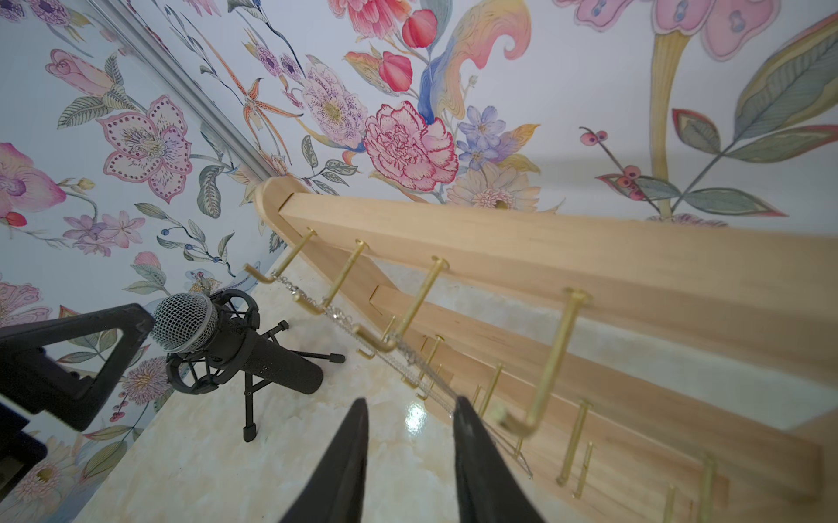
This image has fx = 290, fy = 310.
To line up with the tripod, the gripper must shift left.
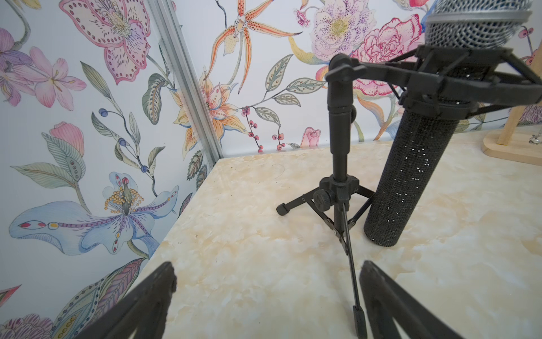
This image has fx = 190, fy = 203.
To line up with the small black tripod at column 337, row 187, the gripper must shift right.
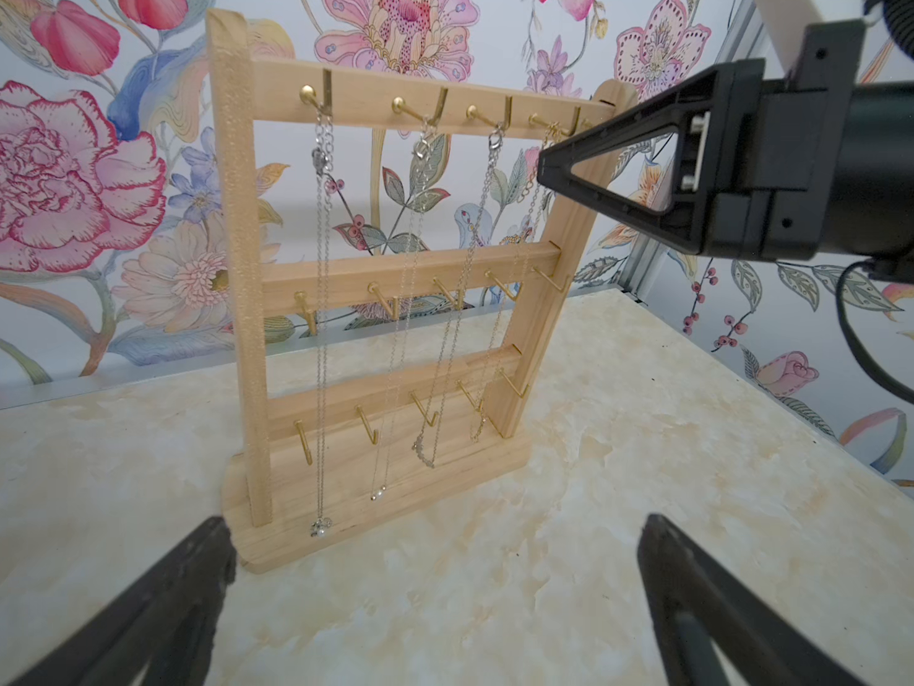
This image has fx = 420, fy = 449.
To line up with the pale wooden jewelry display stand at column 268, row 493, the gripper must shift left.
